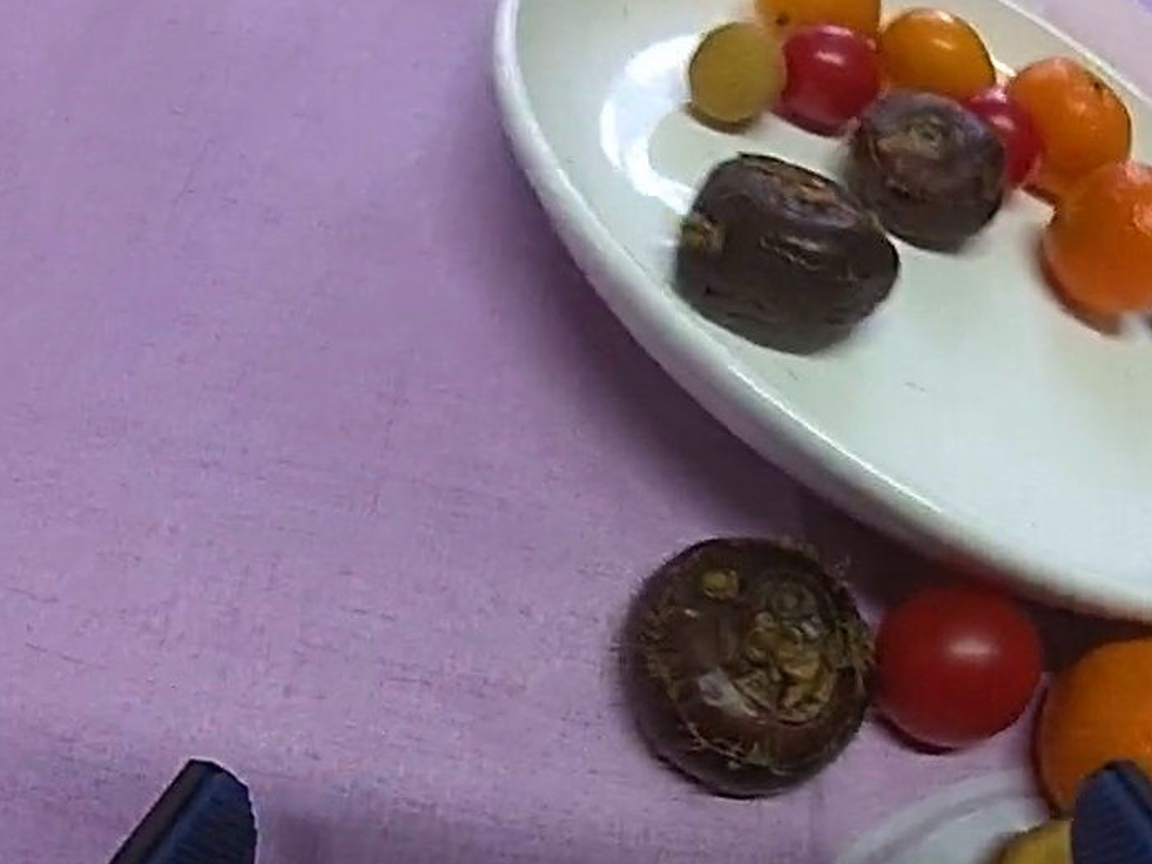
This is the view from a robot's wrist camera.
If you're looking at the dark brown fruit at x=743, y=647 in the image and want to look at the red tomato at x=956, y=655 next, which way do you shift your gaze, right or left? right
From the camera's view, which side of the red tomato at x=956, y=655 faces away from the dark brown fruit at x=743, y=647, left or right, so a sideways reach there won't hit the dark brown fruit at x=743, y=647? right
